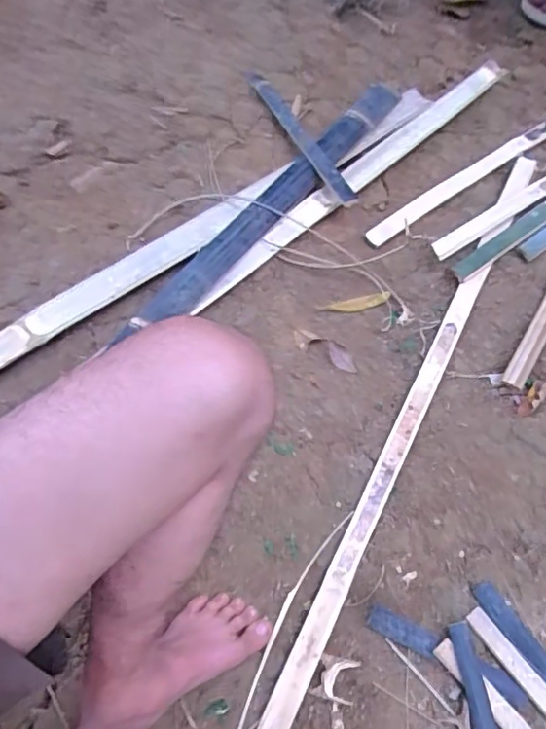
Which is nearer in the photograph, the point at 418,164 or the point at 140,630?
the point at 140,630

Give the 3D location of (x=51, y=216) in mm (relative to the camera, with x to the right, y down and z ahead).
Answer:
(-355, -226, 1048)

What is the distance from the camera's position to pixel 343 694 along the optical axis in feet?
2.006

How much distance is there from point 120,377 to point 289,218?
63.3cm

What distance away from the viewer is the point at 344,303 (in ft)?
3.019

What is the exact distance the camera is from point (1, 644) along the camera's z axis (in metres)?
0.392

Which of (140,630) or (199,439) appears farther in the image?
(140,630)

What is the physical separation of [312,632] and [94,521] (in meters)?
0.373

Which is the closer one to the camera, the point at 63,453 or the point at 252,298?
the point at 63,453

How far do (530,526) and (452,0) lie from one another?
3.641ft

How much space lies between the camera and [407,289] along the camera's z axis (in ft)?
3.014

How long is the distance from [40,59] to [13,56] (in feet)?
0.153

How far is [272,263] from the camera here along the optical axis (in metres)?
0.956

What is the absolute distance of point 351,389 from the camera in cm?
83.2

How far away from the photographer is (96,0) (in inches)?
49.53

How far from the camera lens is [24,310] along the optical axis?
0.918 m

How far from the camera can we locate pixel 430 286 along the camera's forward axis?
912 mm

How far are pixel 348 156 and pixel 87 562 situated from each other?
839 mm

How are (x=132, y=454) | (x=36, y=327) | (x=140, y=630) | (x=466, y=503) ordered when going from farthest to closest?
(x=36, y=327)
(x=466, y=503)
(x=140, y=630)
(x=132, y=454)

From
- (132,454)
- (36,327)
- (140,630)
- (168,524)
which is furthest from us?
(36,327)

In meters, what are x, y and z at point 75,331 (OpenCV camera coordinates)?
(-0.282, -0.036, 0.894)

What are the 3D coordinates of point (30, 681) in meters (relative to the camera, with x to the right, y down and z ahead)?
(-0.184, 0.243, 0.418)

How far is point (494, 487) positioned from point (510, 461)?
0.050 m
